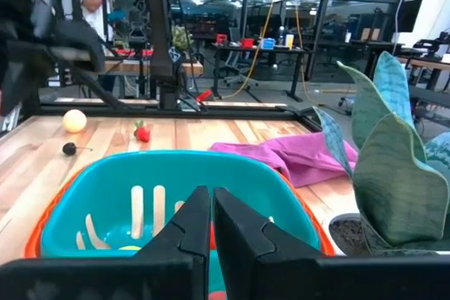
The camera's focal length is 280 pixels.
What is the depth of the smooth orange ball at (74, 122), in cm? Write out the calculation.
Actual span: about 5.2 cm
Opposite edges: (74, 109), (74, 132)
Apparent span = 132 - 109 = 23 px
Depth = focal length * actual span / apparent span = 280 * 5.2 / 23 = 63.3 cm
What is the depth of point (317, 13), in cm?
370.8
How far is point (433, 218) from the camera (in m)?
0.17
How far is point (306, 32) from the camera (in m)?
3.83
